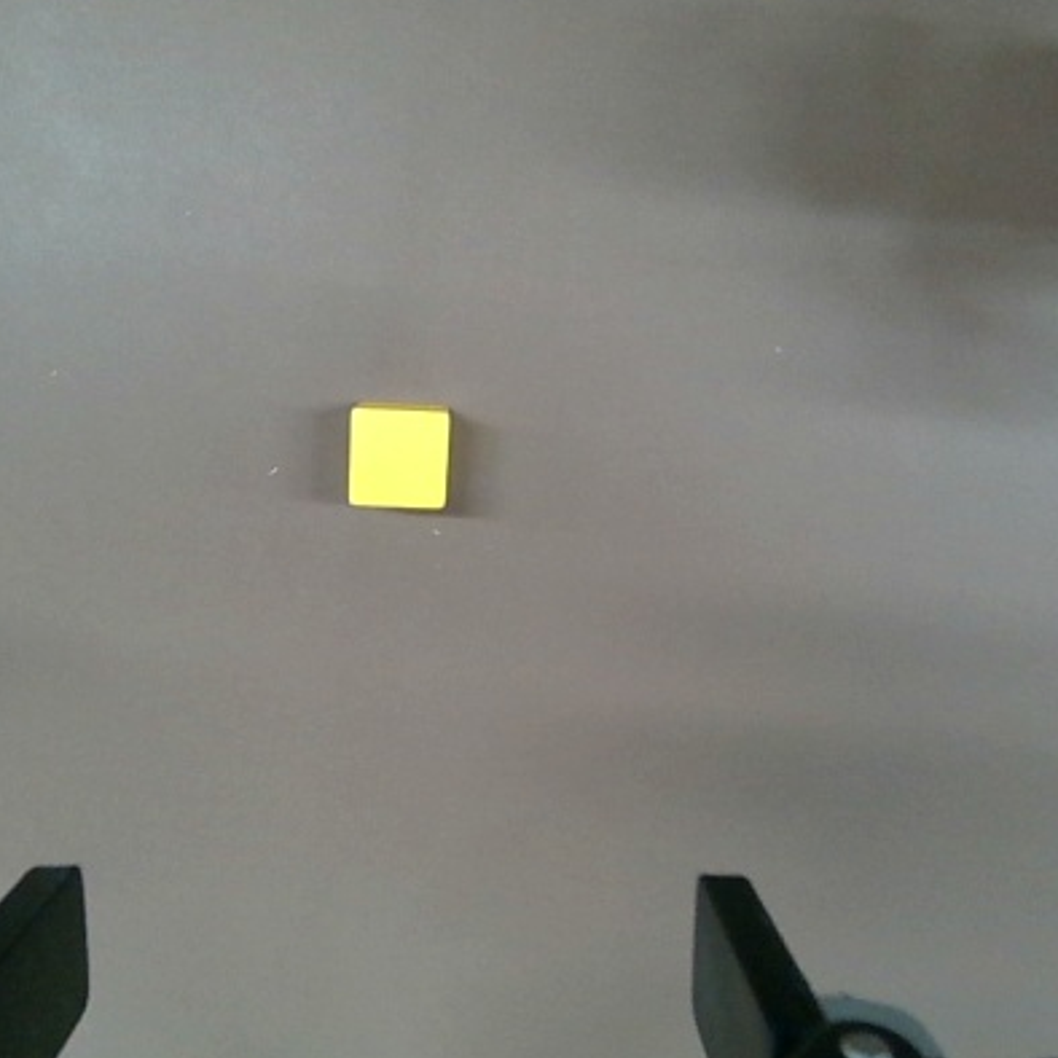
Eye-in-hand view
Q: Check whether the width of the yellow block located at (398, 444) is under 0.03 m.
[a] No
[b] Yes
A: [a] No
